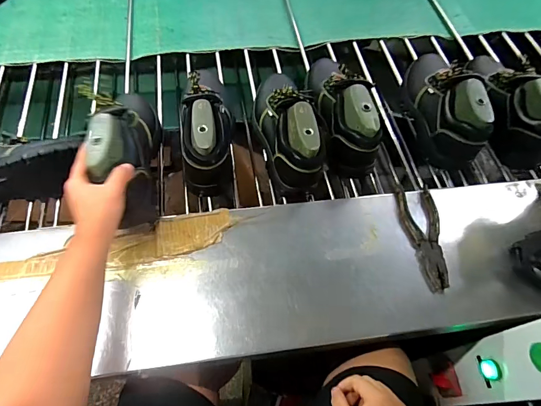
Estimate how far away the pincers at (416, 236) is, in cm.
63.3
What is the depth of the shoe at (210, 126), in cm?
72.3
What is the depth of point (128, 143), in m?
0.556
